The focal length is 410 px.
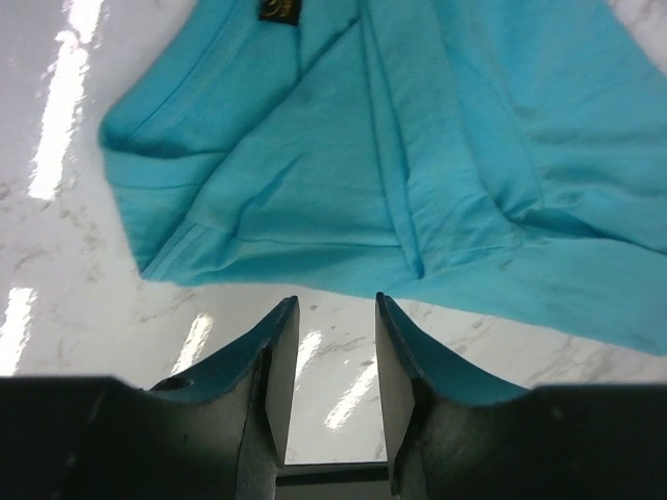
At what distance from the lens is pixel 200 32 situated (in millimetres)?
167

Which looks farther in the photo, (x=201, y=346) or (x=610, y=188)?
(x=610, y=188)

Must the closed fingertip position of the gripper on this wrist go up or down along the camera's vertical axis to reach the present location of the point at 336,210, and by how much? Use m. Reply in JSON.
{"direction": "up", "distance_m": 0.041}

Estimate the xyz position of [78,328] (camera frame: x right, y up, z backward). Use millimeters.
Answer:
(-147, -44, -228)

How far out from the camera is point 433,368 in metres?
0.083

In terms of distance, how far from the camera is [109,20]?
6.19 inches

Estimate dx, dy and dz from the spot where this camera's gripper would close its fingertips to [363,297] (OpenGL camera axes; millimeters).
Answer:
(17, -11, -115)

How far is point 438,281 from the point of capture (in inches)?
10.98

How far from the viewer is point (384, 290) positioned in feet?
0.867

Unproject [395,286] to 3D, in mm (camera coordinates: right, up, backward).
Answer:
(36, -23, -266)

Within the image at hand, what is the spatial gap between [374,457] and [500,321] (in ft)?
0.657

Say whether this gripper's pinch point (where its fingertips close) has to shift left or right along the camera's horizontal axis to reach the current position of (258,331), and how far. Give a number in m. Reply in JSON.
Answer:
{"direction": "left", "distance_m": 0.019}

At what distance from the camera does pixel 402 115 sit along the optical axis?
20.4 cm

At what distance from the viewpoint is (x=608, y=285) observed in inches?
14.95

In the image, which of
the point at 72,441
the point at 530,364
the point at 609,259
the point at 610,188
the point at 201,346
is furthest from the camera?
the point at 530,364

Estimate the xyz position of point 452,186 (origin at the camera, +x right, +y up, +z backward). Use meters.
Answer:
(0.068, 0.039, -0.243)

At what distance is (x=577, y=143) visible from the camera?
26.3 cm

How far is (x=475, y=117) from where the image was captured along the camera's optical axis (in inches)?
8.88

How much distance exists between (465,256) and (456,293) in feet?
0.167

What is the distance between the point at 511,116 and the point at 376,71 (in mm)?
93

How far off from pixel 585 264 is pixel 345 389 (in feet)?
0.756

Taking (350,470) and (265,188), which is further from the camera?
(350,470)

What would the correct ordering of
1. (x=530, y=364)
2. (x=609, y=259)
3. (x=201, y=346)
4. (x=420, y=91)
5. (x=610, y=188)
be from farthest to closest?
(x=530, y=364), (x=609, y=259), (x=610, y=188), (x=201, y=346), (x=420, y=91)

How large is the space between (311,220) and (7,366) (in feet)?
0.621

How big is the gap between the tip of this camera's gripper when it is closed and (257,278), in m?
0.088

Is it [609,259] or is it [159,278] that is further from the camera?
[609,259]

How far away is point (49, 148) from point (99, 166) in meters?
0.020
